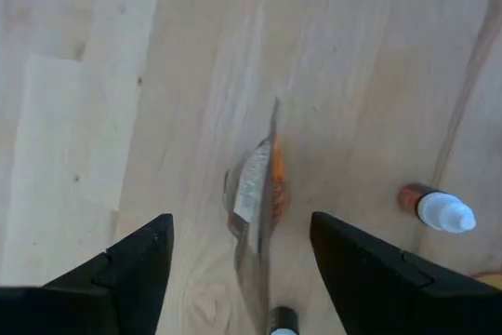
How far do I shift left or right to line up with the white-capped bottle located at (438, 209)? right 9.6 centimetres
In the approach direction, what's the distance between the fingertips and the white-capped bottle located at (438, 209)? approximately 3.0 centimetres
